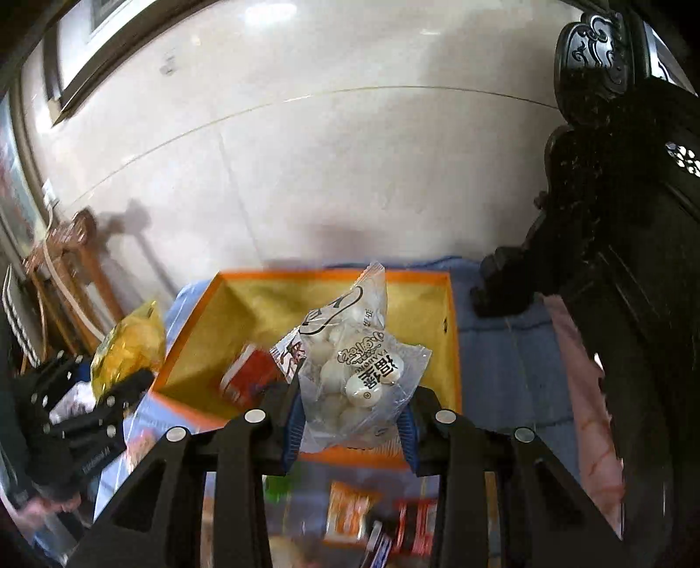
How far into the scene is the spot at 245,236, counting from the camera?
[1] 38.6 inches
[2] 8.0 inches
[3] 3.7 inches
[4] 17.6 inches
[4]
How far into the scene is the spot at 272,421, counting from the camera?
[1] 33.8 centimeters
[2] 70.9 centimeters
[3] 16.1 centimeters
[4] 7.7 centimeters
[4]
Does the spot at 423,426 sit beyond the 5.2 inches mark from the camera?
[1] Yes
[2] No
[2]
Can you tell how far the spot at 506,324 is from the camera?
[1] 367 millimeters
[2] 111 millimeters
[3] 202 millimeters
[1]
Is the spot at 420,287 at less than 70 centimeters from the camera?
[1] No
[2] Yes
[2]
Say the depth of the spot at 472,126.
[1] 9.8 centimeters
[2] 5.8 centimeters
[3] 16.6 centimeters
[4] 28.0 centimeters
[4]
